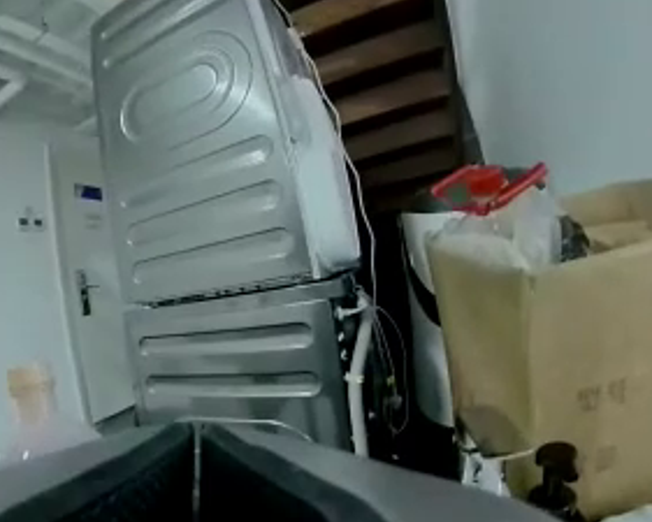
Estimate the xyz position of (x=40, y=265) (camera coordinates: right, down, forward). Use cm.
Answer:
(-174.2, 4.5, 168.9)

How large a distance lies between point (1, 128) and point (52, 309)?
1.267m

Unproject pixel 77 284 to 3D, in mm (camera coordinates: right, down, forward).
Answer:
(-1644, 177, 1955)

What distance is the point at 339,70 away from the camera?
164.9cm

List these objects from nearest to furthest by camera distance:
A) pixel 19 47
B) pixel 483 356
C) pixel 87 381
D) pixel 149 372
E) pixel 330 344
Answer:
pixel 483 356, pixel 330 344, pixel 149 372, pixel 19 47, pixel 87 381

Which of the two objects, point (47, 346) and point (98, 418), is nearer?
point (47, 346)

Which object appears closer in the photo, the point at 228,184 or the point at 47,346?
the point at 228,184

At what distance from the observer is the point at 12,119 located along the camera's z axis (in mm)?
1565

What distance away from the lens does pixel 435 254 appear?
65.0cm

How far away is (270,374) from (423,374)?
31.57 inches

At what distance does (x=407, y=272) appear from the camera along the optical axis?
141.0 centimetres

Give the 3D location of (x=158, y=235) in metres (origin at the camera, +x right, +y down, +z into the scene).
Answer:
(-0.351, -0.055, 0.688)

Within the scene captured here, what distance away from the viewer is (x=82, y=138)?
2146 mm

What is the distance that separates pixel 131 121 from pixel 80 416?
82.25 inches

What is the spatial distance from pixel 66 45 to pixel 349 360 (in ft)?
6.568

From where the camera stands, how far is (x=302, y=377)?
25.47 inches

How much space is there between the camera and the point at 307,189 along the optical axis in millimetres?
662

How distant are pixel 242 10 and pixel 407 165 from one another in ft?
5.740

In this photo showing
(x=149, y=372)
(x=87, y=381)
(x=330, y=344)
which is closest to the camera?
(x=330, y=344)

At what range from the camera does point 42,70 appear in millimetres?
1449

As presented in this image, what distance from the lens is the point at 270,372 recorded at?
657mm

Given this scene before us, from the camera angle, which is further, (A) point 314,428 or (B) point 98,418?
(B) point 98,418

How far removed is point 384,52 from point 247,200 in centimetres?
138.0
